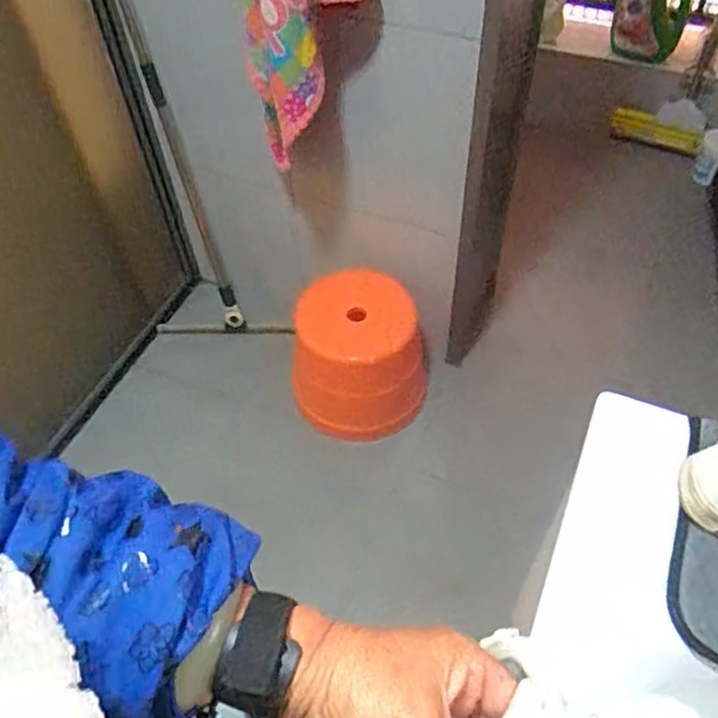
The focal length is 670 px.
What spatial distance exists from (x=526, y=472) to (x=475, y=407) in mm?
181

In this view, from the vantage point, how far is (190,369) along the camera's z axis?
5.248 feet

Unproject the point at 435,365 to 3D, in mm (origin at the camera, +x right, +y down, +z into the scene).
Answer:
(185, 16, 1639)

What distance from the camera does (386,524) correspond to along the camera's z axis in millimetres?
1546

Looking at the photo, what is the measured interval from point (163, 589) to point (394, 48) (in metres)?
0.996

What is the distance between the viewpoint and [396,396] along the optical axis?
54.60 inches

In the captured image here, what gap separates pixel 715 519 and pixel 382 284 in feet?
3.305

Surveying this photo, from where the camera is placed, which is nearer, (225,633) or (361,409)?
(225,633)

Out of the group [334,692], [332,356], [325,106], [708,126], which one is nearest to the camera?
[334,692]

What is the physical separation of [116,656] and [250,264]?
134.6 cm

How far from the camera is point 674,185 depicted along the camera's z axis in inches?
80.80

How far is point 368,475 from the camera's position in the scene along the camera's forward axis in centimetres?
156.8

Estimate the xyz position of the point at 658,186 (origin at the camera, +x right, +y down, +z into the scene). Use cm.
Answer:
(93.0, -53.4, 208.9)

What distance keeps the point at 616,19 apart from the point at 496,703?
209.2 centimetres

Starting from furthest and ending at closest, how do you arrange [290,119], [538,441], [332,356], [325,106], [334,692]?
1. [538,441]
2. [332,356]
3. [325,106]
4. [290,119]
5. [334,692]

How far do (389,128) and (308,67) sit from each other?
0.831 feet

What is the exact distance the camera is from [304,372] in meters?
1.390

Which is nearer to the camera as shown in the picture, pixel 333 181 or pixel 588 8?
pixel 333 181

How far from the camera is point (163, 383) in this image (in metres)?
1.586

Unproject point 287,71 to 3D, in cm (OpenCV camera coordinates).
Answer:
(-10.8, -43.3, 101.3)

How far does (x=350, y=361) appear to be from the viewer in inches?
51.98

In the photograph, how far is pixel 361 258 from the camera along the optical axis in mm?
1524

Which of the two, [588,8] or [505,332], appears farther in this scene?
[588,8]
